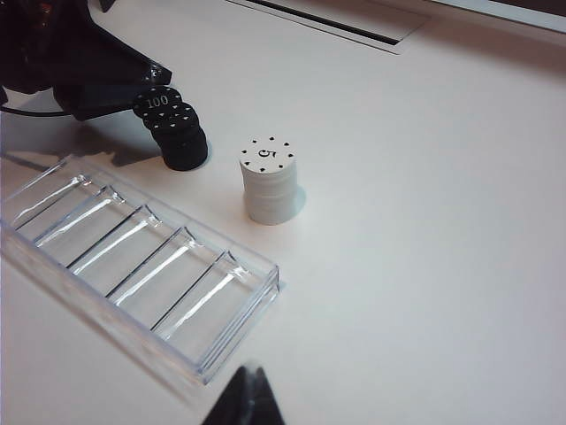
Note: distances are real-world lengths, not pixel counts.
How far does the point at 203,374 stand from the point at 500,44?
474mm

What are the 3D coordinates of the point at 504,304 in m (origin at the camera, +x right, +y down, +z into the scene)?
(0.134, 0.057, 0.251)

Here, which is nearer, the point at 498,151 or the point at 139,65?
the point at 139,65

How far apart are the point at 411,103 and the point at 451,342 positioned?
0.815 ft

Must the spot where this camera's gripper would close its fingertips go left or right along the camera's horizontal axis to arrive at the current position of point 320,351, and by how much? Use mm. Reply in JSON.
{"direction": "right", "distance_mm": 28}

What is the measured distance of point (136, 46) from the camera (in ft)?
1.693

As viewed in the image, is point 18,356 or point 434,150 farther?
point 434,150

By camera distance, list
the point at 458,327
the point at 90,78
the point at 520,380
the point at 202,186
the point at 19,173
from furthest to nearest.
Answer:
1. the point at 19,173
2. the point at 202,186
3. the point at 90,78
4. the point at 458,327
5. the point at 520,380

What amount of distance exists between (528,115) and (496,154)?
0.229 ft

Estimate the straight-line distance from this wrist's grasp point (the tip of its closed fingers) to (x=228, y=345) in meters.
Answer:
0.157

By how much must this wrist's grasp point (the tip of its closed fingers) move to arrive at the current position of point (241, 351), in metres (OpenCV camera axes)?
(-0.019, 0.046, 0.144)

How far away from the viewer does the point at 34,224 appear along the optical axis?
317 mm

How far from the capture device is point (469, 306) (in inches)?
9.88

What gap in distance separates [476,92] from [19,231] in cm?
43.0

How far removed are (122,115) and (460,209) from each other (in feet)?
1.092

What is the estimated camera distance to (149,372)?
0.769 ft

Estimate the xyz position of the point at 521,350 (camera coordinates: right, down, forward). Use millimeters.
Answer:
(134, 79, 231)

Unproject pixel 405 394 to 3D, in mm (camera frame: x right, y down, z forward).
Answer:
(64, 99, 219)

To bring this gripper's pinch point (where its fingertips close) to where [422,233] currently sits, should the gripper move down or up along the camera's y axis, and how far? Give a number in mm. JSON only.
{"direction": "up", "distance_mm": 21}

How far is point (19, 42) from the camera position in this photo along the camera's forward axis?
26.7 centimetres

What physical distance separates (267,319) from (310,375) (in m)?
0.044

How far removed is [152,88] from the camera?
330mm

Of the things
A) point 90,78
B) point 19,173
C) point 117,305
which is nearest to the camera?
point 117,305

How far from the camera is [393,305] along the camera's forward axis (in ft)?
0.835

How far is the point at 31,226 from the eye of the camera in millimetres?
316

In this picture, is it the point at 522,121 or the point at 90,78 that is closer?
the point at 90,78

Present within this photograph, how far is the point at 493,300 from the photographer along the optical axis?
0.253 m
